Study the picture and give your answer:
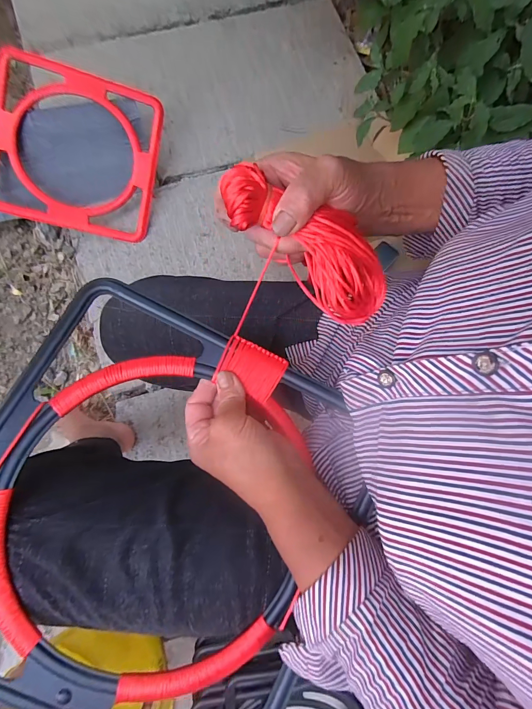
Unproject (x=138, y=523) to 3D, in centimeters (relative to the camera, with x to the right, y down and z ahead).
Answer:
(-10.8, 14.5, 29.3)

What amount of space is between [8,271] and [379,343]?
871 mm

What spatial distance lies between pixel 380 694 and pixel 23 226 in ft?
3.516

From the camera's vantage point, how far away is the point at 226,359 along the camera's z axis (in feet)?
1.041

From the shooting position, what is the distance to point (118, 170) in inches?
32.97

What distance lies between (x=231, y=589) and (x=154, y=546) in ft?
0.236

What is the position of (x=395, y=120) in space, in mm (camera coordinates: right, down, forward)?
(254, -457, 648)

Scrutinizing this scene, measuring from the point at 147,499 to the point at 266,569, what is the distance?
121mm

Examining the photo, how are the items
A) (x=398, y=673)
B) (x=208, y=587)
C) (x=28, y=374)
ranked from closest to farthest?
(x=398, y=673) < (x=208, y=587) < (x=28, y=374)

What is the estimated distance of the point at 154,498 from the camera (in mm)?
310

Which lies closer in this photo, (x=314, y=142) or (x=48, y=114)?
(x=48, y=114)

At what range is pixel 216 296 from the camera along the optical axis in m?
0.405

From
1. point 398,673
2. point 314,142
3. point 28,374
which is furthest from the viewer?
point 314,142

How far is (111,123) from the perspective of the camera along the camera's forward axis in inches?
30.50

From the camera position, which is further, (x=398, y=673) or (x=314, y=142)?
(x=314, y=142)

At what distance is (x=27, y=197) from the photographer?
79.1cm

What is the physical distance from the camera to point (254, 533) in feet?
0.988

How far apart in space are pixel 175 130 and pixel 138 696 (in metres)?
1.041

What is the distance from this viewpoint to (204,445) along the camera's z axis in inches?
11.06

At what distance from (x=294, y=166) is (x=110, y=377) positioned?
0.771ft

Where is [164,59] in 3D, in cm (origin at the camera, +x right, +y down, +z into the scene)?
(-28.8, -84.5, 97.7)

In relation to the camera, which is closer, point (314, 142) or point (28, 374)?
point (28, 374)

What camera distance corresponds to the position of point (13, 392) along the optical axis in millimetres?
308
